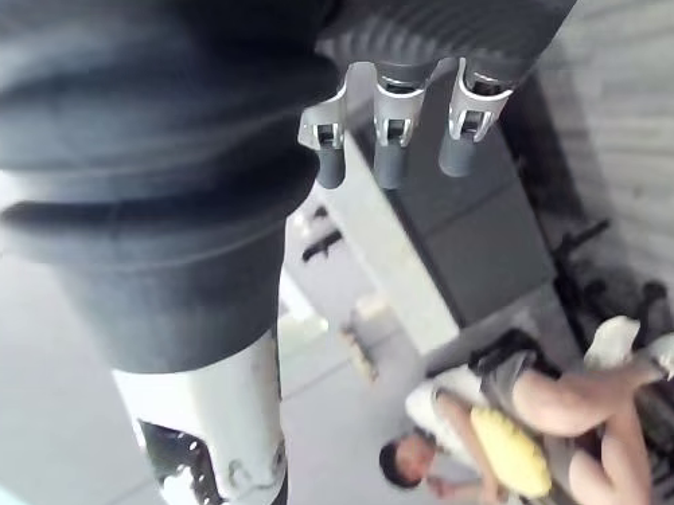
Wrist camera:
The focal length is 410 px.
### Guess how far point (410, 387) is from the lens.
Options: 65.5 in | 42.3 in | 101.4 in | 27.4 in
65.5 in

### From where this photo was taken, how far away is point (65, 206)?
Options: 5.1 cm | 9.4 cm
5.1 cm

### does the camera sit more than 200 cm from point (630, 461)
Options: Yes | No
No

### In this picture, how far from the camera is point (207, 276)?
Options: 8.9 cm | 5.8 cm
5.8 cm

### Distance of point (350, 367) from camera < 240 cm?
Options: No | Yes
Yes

